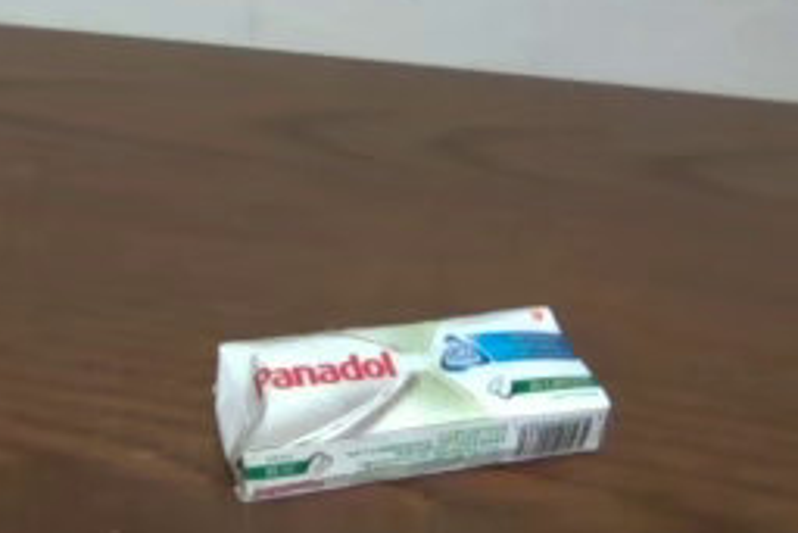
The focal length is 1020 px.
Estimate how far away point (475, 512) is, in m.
0.317
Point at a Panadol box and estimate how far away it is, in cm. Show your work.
Pixel: (413, 409)
Edges: (216, 424), (600, 380)
Size in the image = sqrt((600 - 216)^2 + (424 - 380)^2) = 387 px
Actual size: about 12.5 cm
Distance = focal length * actual size / size in the image = 1020 * 12.5 / 387 = 32.9 cm
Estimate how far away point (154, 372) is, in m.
0.363
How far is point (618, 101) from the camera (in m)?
0.590
